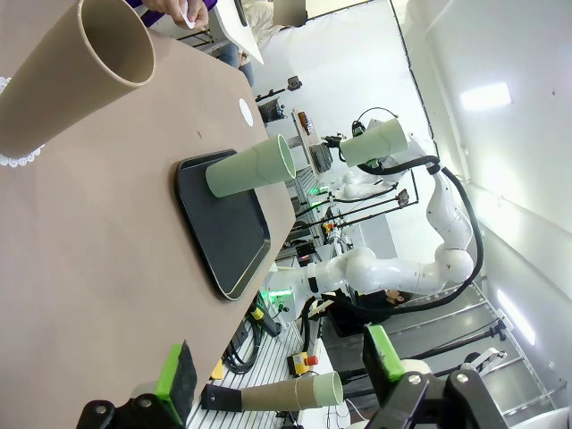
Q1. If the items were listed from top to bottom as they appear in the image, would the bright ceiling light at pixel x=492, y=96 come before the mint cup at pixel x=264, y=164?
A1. yes

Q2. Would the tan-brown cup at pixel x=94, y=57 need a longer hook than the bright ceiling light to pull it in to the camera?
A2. no

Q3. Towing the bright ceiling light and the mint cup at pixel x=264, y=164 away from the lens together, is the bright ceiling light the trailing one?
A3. no

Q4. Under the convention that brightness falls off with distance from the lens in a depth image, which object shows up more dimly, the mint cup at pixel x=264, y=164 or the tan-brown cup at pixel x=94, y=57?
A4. the mint cup

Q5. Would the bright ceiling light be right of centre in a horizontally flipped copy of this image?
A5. no

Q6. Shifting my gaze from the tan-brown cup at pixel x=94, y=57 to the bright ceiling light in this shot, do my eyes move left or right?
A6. right

